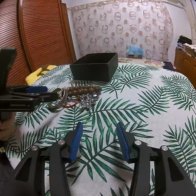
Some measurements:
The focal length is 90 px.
I'm wondering how far the palm-leaf cloth at (145,105) is from the sparkly silver brooch at (88,100). Give it in meters.

Somewhere around 0.121 metres.

How far is it from the spot at (160,55) over to the spot at (142,102) in meters?

Roughly 2.103 metres in a straight line.

What distance is the sparkly silver brooch at (88,100) from the camera at in meters?

Depth: 0.198 metres.

Depth of the palm-leaf cloth at (145,105) from the viewer in meters?

The depth is 0.172 metres.

Is the spot at (96,129) in excess of 0.081 metres from the lens?

yes

Camera-to-spot at (102,54) range in meters?

The depth is 0.334 metres.

Depth of the spot at (160,55) minus depth of the spot at (142,102) in meters?

1.369 metres, approximately.

